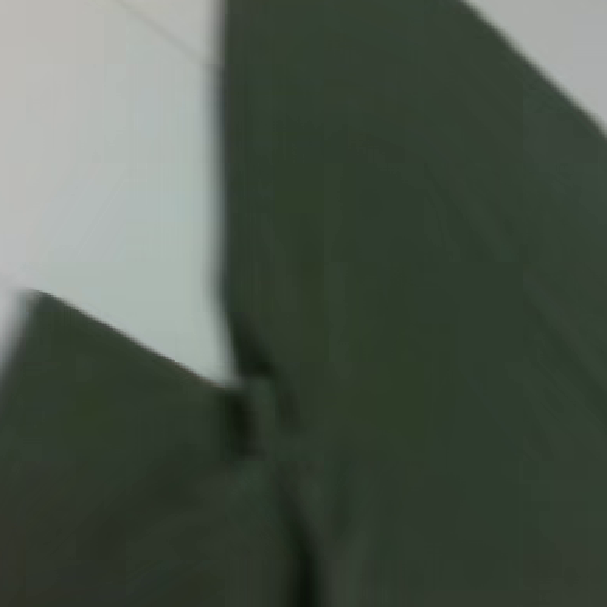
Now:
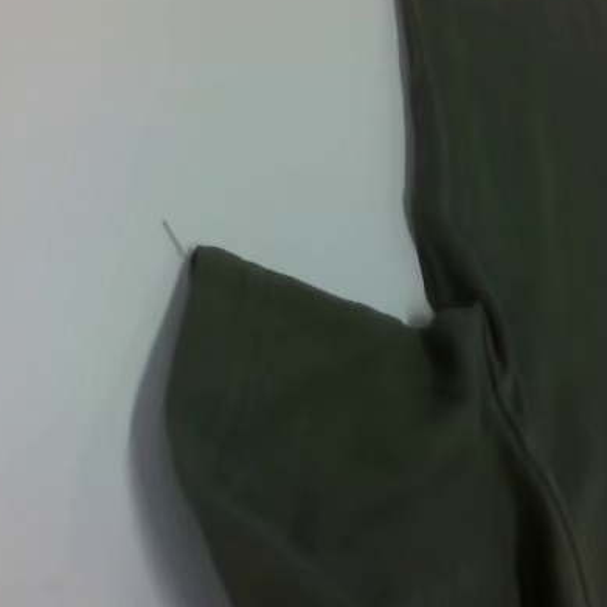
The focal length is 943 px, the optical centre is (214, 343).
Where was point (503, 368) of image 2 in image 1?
[286, 430]
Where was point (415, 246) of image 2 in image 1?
[221, 319]
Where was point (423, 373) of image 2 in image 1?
[218, 429]
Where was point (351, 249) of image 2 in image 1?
[165, 317]
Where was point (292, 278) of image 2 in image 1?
[111, 339]
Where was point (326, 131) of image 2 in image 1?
[151, 212]
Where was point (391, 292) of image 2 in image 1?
[197, 358]
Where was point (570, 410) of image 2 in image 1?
[340, 470]
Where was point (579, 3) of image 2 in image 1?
[378, 123]
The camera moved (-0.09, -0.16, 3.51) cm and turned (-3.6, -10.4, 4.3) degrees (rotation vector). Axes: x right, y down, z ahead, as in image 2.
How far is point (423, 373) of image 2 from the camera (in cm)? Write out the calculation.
Same point in image 1: (218, 429)
Lens distortion: small
Without the rotation = (218, 429) rotated by (3.6, 10.4, -4.3) degrees = (395, 363)
Shift in x = 395 − 423 = -28 px
Pixels from centre = 395 − 214 = 181 px
Depth = (focal length × move right − pixels from centre × move ahead) ÷ shift = (943 × (-0.09) − 181 × 3.51) ÷ (-28) = (-84.87 − 635.31) ÷ (-28) = -720.18 ÷ (-28) = 25.7 cm
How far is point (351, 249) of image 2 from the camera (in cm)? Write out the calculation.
Same point in image 1: (165, 317)
Lens distortion: small
Without the rotation = (165, 317) rotated by (3.6, 10.4, -4.3) degrees = (333, 254)
Shift in x = 333 − 351 = -18 px
Pixels from centre = 333 − 214 = 119 px
Depth = (focal length × move right − pixels from centre × move ahead) ÷ shift = (943 × (-0.09) − 119 × 3.51) ÷ (-18) = (-84.87 − 417.69) ÷ (-18) = -502.56 ÷ (-18) = 27.9 cm
